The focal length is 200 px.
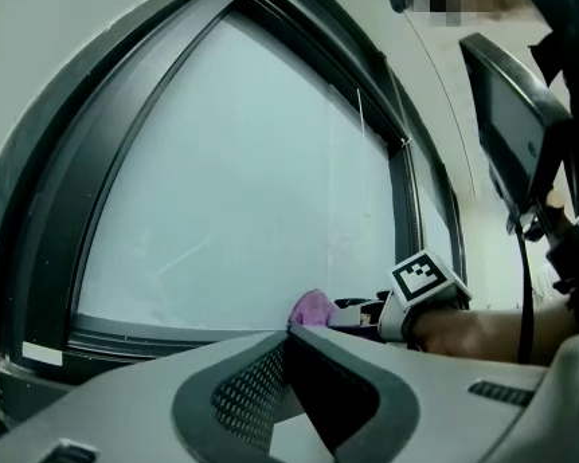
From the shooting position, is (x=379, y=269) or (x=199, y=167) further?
(x=379, y=269)

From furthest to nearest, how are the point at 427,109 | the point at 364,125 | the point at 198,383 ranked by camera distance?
the point at 427,109 → the point at 364,125 → the point at 198,383

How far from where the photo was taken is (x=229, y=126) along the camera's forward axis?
31.3 cm

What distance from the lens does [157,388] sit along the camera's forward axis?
0.049 meters

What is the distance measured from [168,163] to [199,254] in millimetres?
132

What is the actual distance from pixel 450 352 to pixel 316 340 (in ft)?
0.566

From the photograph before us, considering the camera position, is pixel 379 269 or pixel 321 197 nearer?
pixel 321 197

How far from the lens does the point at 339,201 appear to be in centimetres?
48.8

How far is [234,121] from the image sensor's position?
32.2cm

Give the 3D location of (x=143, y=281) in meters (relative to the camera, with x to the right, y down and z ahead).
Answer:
(-0.173, 0.059, 0.205)

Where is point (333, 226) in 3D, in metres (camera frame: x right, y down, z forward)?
(0.102, -0.012, 0.459)

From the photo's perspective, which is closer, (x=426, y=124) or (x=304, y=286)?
(x=304, y=286)

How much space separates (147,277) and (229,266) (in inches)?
4.33

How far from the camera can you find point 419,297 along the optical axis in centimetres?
19.0

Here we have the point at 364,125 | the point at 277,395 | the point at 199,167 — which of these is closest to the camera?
the point at 277,395

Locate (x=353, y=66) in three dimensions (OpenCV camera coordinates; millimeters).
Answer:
(197, -503, 502)

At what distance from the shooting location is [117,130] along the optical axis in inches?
5.27

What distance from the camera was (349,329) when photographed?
24.7 centimetres

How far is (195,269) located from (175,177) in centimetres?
12.6

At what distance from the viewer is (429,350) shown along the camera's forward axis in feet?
0.551

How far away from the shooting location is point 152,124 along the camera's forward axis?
231 mm

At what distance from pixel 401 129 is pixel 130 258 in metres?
0.919

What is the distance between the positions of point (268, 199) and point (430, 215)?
130.9 centimetres
